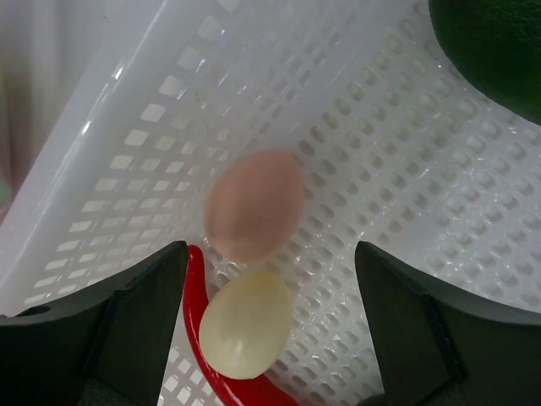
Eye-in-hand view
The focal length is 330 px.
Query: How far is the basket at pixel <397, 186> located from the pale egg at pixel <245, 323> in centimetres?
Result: 10.7 cm
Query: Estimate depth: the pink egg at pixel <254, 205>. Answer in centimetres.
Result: 15.5 cm
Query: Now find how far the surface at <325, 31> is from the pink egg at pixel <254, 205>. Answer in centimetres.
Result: 8.2 cm
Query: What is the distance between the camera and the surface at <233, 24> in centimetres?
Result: 10.1 cm
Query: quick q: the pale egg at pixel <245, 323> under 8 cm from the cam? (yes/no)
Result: no
